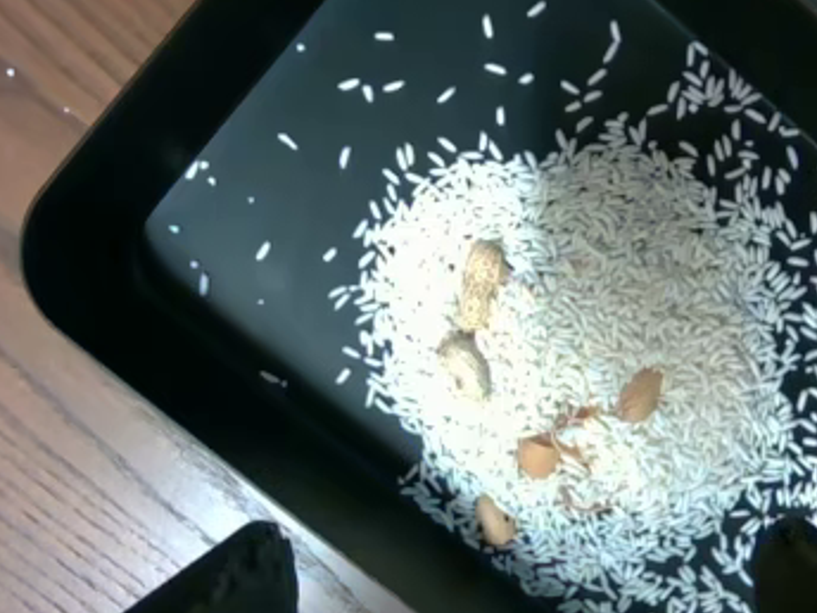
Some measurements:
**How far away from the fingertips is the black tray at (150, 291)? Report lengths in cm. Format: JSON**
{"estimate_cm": 18.1}

